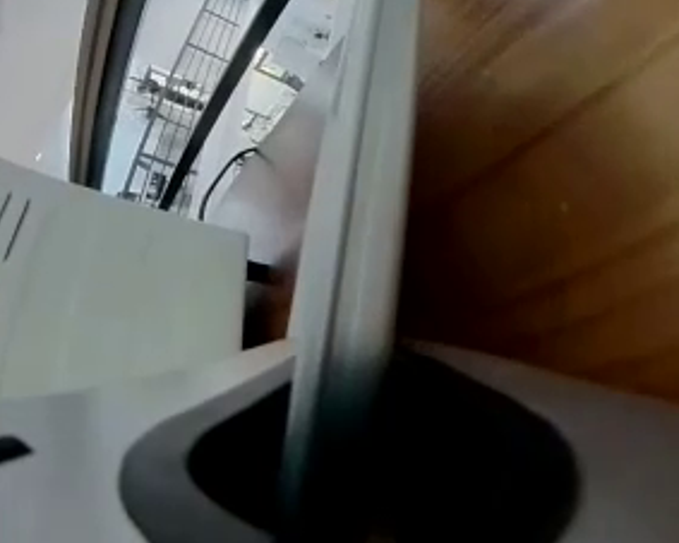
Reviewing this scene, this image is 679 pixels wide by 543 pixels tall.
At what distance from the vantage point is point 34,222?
21.6 centimetres

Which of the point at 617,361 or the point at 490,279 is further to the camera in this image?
the point at 490,279

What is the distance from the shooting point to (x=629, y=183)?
9.1 centimetres

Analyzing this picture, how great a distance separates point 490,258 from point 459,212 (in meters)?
0.027

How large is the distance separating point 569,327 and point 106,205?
0.297 metres

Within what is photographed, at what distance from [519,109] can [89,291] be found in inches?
11.03

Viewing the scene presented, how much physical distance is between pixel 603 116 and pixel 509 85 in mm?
48

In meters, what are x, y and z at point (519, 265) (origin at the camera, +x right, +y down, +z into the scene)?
(0.064, 0.000, 0.124)

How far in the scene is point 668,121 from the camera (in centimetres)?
7.9

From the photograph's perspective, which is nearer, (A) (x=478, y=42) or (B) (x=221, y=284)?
(A) (x=478, y=42)

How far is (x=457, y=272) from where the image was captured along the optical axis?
0.486ft

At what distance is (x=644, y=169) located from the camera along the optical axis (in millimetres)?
87

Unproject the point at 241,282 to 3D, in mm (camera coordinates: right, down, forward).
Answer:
(-81, 11, 304)

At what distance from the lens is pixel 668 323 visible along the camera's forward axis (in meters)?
0.081

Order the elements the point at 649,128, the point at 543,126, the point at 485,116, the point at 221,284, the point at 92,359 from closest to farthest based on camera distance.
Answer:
1. the point at 649,128
2. the point at 543,126
3. the point at 485,116
4. the point at 92,359
5. the point at 221,284

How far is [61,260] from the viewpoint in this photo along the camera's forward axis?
22.3cm

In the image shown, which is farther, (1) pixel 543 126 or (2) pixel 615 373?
(1) pixel 543 126

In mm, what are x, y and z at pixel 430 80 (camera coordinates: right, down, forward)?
(52, -104, 177)

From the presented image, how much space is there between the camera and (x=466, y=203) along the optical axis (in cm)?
14.8

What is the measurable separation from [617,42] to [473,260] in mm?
101

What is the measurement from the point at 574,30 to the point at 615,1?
0.066ft

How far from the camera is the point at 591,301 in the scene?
0.331 ft

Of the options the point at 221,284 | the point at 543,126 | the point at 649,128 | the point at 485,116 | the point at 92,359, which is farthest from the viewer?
the point at 221,284
